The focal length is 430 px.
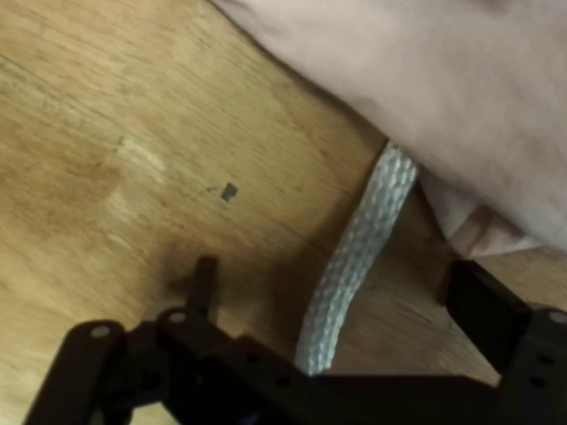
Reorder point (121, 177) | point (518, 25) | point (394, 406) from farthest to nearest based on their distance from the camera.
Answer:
point (121, 177)
point (518, 25)
point (394, 406)

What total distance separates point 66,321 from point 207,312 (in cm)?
7.0

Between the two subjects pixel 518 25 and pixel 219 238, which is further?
pixel 219 238

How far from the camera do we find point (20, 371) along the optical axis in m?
0.16

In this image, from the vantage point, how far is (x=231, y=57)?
0.14 metres

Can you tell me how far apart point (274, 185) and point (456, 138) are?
0.06 metres

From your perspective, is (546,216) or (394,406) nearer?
(394,406)

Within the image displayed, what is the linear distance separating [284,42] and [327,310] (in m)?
0.09

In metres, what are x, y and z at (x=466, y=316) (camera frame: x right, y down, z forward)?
(0.062, 0.035, 0.152)

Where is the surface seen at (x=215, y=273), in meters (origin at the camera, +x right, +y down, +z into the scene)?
(-0.025, 0.022, 0.155)

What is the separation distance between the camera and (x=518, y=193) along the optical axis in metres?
0.13

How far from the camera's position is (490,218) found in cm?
15.2

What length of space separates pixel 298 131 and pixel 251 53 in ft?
0.10

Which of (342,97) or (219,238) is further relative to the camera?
(219,238)

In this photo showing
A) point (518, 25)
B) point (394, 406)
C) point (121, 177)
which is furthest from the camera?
point (121, 177)

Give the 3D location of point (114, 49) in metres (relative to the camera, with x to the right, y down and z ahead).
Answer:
(-0.054, -0.052, 0.135)

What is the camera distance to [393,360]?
171 mm

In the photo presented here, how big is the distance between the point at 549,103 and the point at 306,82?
0.226ft

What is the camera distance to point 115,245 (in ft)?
0.50

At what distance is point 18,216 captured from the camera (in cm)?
14.7

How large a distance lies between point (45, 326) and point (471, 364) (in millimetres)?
164

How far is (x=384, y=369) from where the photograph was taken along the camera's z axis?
172 mm

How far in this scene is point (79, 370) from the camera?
90 millimetres
